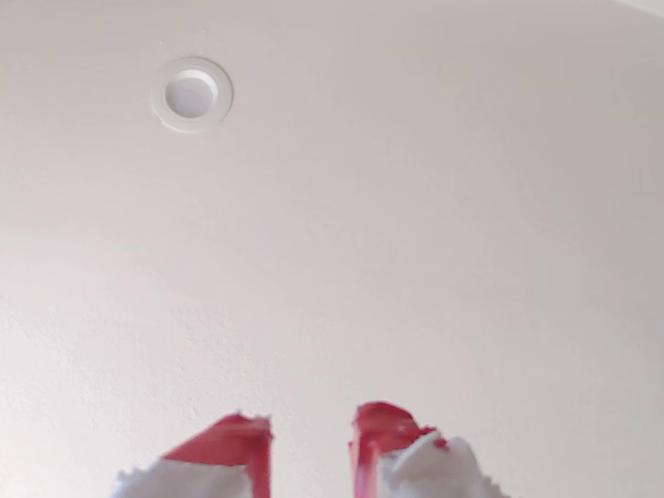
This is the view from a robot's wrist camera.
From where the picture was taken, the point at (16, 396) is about 0.999 meters away.
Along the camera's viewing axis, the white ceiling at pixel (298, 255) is 1.078 meters out.
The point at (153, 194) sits 1.069 meters from the camera.
